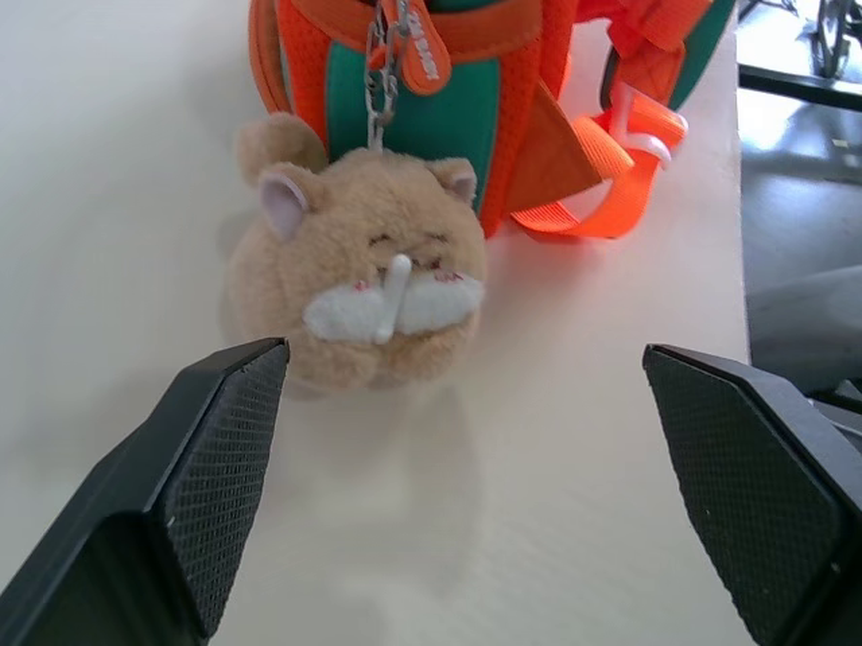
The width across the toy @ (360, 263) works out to 7.8 cm.
